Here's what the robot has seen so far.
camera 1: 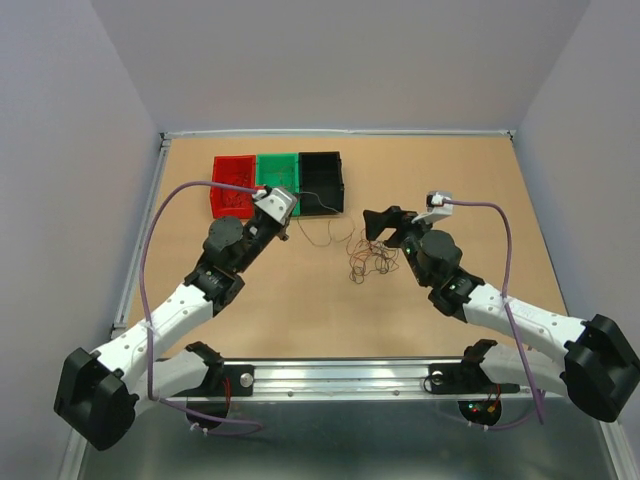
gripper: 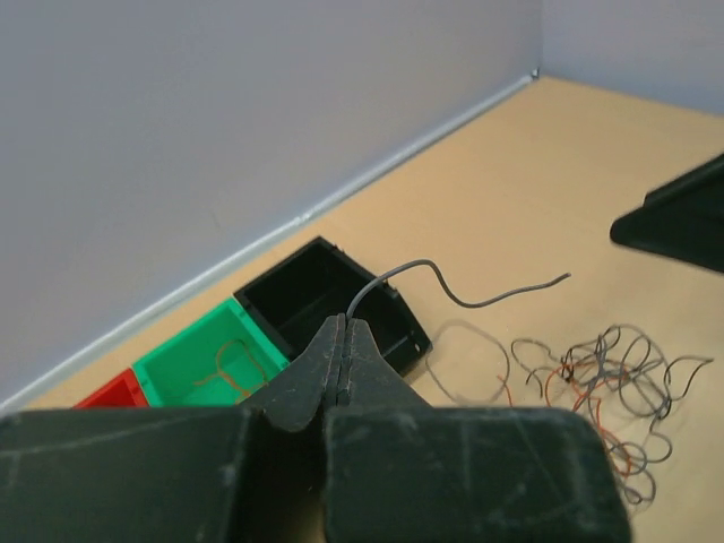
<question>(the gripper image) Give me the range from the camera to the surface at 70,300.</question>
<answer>0.56 meters</answer>
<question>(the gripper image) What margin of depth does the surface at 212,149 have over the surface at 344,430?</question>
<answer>0.52 meters</answer>
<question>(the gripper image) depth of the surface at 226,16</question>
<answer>0.49 meters</answer>
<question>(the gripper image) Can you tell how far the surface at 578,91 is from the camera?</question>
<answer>0.75 meters</answer>
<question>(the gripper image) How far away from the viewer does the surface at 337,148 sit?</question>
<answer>0.67 meters</answer>
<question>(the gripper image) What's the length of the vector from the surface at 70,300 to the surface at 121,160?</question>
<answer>0.20 meters</answer>
